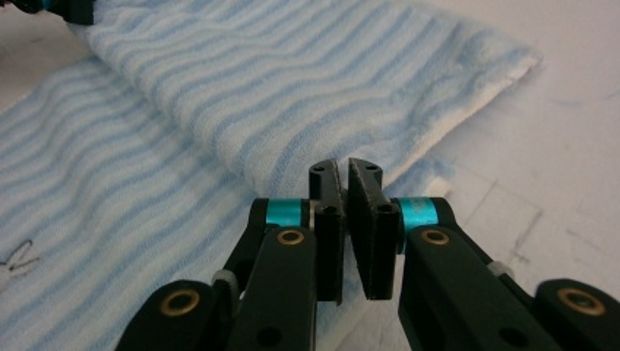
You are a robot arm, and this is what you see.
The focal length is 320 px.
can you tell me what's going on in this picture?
a black gripper with teal bands is held in front of a blue and white striped towel. the towel is folded over and lies on a whitish surface with some scuff marks. part of another black object shows in the top left corner.
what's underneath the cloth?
a whitish, scuffed surface
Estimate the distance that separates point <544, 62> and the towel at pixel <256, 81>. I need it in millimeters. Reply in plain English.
The 3D distance between point <544, 62> and the towel at pixel <256, 81> comes to 159 millimeters.
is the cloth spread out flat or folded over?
folded over
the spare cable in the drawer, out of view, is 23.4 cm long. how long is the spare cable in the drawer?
the spare cable is 23.4 cm long.
